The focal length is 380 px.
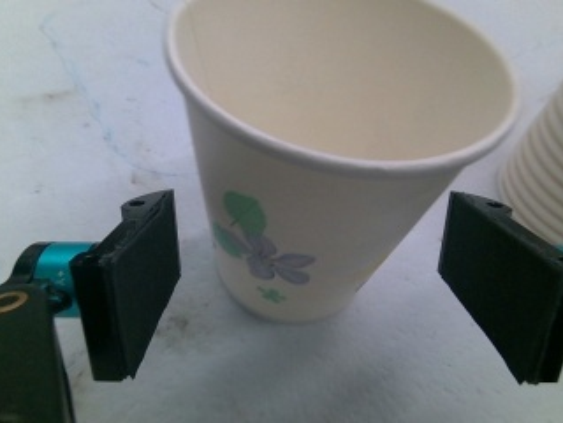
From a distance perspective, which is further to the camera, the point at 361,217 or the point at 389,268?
the point at 389,268

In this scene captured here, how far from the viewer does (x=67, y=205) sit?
0.139m

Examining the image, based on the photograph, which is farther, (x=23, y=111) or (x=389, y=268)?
(x=23, y=111)

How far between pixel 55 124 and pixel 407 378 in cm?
17.1

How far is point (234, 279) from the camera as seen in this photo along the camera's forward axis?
0.367 ft

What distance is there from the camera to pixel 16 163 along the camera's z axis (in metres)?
0.149

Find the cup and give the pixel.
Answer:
[326, 166]

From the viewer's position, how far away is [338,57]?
0.368ft

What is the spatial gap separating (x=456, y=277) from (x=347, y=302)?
37 millimetres

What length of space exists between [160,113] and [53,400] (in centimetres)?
15.4

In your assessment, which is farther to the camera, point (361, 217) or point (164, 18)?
point (164, 18)

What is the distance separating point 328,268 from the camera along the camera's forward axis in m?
0.093

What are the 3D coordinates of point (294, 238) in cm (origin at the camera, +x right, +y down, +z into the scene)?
(0.3, 0.6, 8.4)

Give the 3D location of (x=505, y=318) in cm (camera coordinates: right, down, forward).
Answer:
(4.6, 2.2, 7.8)

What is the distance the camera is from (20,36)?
20.7cm

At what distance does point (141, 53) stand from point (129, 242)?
6.81 inches

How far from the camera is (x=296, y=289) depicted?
0.102 m

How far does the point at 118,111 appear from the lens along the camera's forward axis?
176mm
